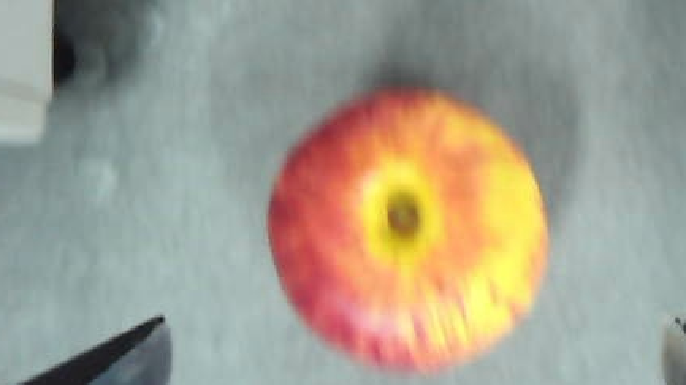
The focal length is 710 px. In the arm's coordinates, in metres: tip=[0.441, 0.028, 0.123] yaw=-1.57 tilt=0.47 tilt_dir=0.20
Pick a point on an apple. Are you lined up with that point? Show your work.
Apple: at (407, 230)
Going straight down, the gripper lands at: (441, 317)
Error right in the image ≈ -0.009 m
Error up in the image ≈ 0.021 m
Image right, in the arm's axes = (cos(yaw), sin(yaw)) = (cos(-1.57), sin(-1.57)) = (0.001, -1.000)
Image up, in the arm's axes = (-sin(yaw), cos(yaw)) = (1.000, 0.001)
Move = error right × image right + error up × image up = -0.009 × (0.001, -1.000) + 0.021 × (1.000, 0.001) = (0.021, 0.009) m
Target = tip + move = (0.441, 0.028) + (0.021, 0.009) = (0.462, 0.037) m
Distance to move = √(0.021² + 0.009²) = 0.023 m
Lined up (within 0.02 m)? 0.023 ≥ 0.02, so no
